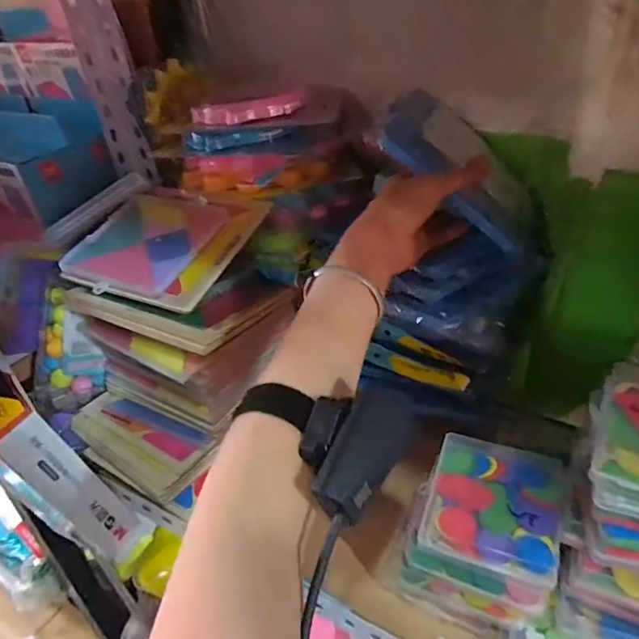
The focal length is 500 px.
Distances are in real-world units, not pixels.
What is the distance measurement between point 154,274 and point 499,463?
12.59 inches

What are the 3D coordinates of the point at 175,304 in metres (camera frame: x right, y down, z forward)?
(-0.119, -0.012, 0.415)

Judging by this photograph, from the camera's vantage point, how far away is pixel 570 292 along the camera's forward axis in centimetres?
47.0

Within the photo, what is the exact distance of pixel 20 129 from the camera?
0.65 meters

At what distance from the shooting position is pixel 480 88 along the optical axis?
0.51 metres

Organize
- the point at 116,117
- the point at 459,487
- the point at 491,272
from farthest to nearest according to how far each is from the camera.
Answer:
the point at 116,117 → the point at 491,272 → the point at 459,487

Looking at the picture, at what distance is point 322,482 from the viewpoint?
0.790 feet

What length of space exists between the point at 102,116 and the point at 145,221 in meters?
0.17

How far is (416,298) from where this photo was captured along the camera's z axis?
1.420 ft

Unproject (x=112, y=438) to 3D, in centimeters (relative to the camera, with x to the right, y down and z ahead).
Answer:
(-20.1, 11.5, 48.6)

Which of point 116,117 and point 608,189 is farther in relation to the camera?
point 116,117

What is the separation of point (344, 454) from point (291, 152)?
357mm

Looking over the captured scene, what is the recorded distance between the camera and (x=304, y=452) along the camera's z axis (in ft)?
0.85

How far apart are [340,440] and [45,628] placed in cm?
95.1

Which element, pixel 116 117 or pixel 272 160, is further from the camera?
pixel 116 117

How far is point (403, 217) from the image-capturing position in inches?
14.67

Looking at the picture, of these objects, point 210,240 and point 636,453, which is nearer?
point 636,453

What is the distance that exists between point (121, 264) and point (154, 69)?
0.889ft

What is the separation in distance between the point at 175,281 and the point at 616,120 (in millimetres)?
375

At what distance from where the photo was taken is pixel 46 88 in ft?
2.00

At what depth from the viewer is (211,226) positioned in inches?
19.01

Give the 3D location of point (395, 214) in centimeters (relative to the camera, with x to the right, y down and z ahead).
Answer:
(5.6, -7.7, 37.1)

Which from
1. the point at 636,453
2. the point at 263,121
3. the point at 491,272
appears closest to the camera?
the point at 636,453
